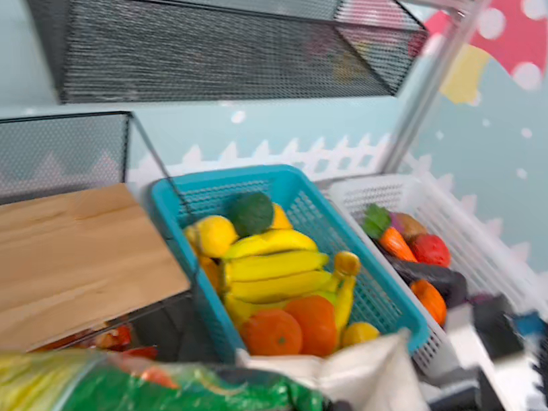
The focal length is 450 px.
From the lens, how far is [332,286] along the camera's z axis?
65.2 cm

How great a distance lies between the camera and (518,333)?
0.300 meters

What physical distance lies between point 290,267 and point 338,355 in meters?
0.276

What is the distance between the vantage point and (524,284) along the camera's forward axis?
733mm

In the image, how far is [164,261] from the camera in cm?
46.4

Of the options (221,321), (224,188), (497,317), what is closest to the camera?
(497,317)

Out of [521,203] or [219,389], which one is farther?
[521,203]

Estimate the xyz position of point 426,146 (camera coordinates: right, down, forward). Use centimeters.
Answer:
(31.2, -11.4, 87.7)

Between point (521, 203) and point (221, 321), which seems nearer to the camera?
point (221, 321)

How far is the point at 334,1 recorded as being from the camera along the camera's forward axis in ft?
1.862

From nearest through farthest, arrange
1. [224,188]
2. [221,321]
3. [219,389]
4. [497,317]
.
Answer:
[219,389] → [497,317] → [221,321] → [224,188]

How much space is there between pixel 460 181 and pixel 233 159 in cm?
43.3

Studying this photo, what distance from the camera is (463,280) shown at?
78.0cm

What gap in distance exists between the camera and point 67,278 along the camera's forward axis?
41.9 cm

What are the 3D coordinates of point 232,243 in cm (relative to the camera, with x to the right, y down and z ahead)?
(-5.6, 4.8, 66.9)

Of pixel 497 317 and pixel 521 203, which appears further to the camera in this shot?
pixel 521 203

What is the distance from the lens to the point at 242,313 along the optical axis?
60.1 cm

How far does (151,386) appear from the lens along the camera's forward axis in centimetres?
9.0

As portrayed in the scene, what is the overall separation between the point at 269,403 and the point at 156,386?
2.2cm

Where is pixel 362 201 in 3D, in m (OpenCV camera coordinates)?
(0.170, -0.010, 0.837)

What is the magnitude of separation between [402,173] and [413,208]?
3.09 inches

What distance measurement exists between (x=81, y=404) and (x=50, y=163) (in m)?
0.524

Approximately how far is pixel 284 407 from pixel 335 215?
0.632 meters
